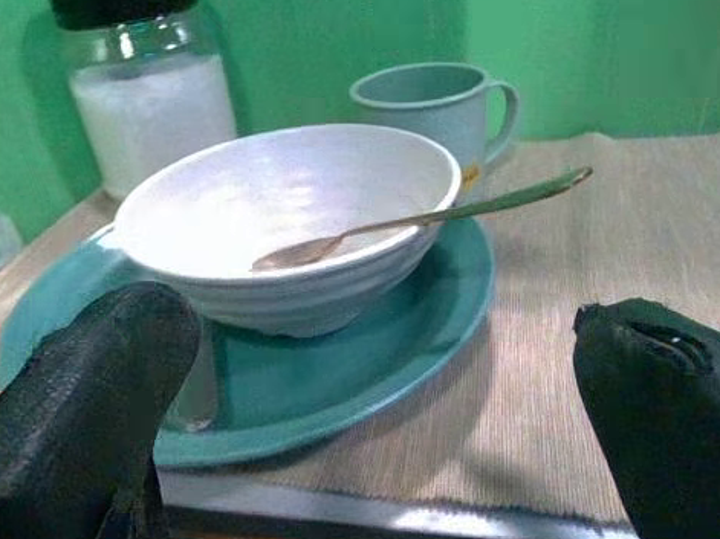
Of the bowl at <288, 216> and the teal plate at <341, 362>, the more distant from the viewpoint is the bowl.
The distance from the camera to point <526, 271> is 32.9 centimeters.
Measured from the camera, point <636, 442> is 8.4 centimeters away.
